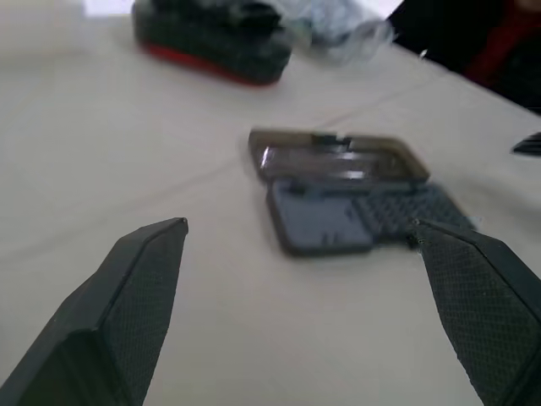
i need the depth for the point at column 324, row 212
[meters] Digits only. 0.28
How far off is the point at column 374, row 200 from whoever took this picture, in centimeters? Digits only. 31
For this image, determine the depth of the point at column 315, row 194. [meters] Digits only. 0.29
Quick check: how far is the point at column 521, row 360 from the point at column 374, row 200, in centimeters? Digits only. 25
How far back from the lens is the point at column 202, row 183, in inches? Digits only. 11
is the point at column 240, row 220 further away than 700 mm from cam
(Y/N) N
